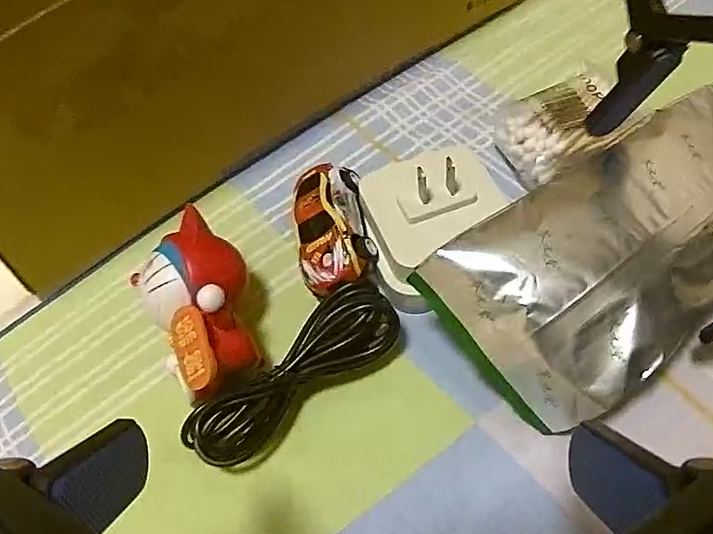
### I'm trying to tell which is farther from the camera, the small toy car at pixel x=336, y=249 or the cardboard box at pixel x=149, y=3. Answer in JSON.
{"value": "small toy car"}

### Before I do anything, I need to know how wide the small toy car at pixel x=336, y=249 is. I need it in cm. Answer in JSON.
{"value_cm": 2.8}

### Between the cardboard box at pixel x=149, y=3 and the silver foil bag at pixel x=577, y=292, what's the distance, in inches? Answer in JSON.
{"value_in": 7.5}

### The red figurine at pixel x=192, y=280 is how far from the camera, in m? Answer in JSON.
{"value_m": 0.239}

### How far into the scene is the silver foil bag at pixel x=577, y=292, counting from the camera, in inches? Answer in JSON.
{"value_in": 8.6}

